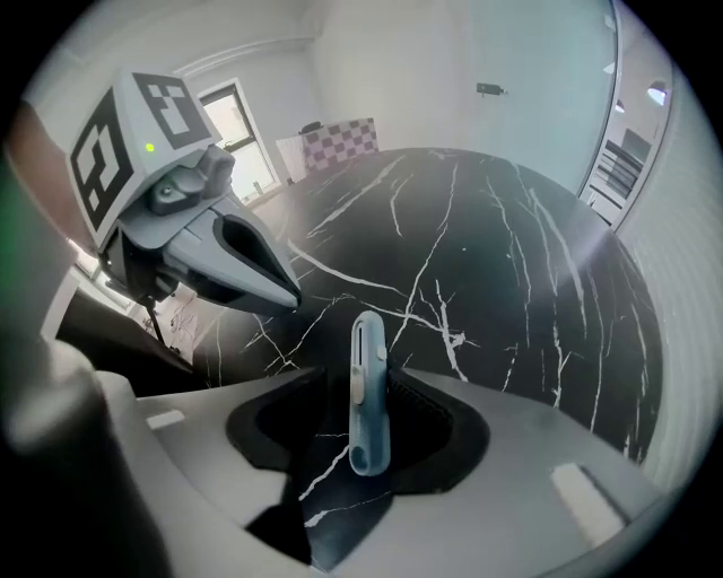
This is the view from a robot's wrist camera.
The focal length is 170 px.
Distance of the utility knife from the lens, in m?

0.092 m.

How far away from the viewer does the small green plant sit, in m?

I can't see the small green plant here.

